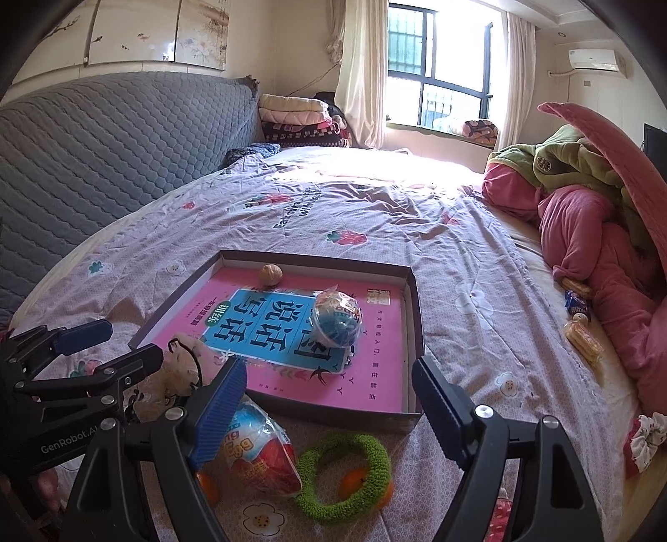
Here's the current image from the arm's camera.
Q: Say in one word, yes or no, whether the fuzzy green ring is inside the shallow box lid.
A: No
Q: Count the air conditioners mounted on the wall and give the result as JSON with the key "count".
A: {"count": 1}
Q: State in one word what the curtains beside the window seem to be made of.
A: Fabric
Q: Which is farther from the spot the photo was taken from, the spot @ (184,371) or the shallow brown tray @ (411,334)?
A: shallow brown tray
